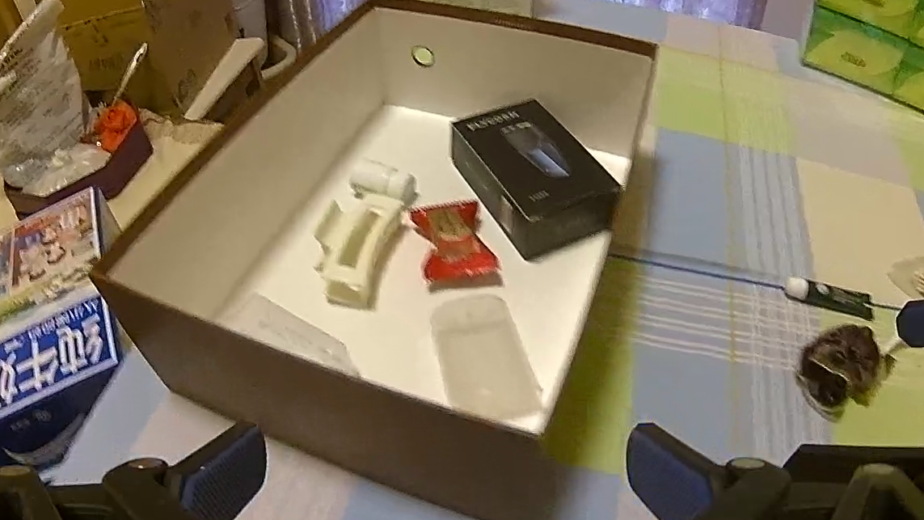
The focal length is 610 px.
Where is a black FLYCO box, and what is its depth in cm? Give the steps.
Pixel: (525, 166)
Endpoints: (486, 211), (576, 139)
Size in the image = √((576 - 486)² + (211 - 139)²) = 115 px
Physical size ≈ 8.4 cm
Depth = focal length · physical size / size in the image = 610 · 8.4 / 115 = 44.6 cm
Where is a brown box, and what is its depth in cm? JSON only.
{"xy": [179, 13], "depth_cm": 101.2}
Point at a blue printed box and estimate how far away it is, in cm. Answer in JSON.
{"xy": [31, 348], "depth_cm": 42.9}
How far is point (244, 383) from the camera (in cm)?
28.2
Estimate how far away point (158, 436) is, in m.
0.329
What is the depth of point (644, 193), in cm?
45.3
